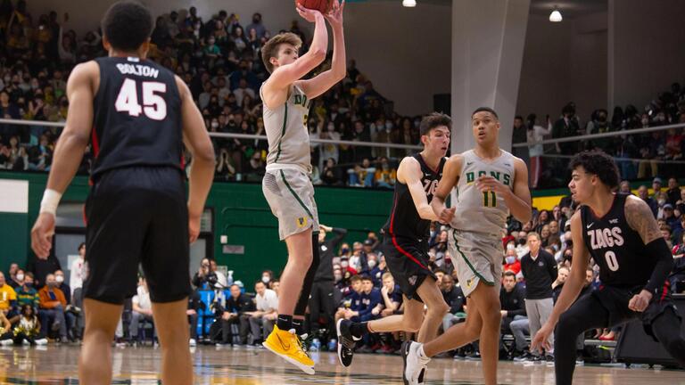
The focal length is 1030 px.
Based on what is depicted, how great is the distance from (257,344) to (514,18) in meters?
8.70

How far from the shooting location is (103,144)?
4.38 metres

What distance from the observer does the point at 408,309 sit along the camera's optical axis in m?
8.31

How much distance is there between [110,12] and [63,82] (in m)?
21.5

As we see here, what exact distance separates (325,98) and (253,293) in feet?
19.9

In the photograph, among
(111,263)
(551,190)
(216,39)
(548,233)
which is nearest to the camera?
(111,263)

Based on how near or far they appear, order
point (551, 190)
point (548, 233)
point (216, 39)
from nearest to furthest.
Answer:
point (548, 233), point (551, 190), point (216, 39)

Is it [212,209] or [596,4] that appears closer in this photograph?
[212,209]

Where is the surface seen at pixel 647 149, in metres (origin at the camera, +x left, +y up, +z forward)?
(-5.77, 0.82, 19.42)

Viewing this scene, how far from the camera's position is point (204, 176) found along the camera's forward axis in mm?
4609

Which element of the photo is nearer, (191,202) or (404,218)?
(191,202)

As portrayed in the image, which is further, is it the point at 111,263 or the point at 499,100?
the point at 499,100

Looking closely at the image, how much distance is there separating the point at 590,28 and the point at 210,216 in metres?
13.9

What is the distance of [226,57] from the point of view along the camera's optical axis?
91.5 feet

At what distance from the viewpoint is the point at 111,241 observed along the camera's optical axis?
4.30m

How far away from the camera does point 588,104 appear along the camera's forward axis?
31.6 metres

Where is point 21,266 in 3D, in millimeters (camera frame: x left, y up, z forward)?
(7247, -1663, 23188)

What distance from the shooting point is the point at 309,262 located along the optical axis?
7.12 meters

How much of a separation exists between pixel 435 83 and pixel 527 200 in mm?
25222

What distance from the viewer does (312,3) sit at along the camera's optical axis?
7.03m

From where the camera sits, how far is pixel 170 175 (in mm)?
4418

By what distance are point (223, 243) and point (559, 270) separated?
1159 cm

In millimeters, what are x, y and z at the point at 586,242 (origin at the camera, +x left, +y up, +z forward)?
(-1557, -322, 6547)
